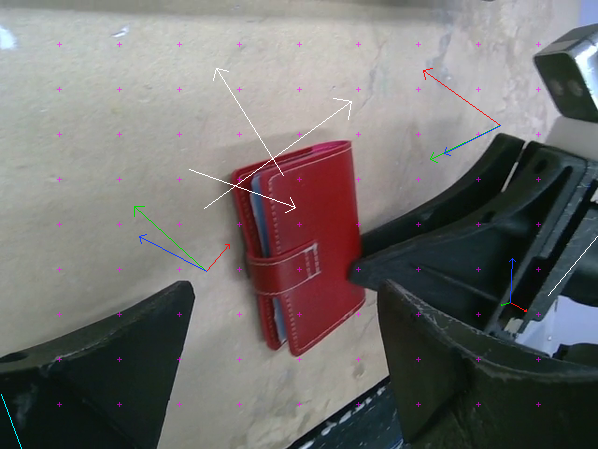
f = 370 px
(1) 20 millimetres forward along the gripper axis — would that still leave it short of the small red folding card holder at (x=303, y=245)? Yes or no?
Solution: yes
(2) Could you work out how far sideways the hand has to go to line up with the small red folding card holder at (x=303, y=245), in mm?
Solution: right: 9 millimetres
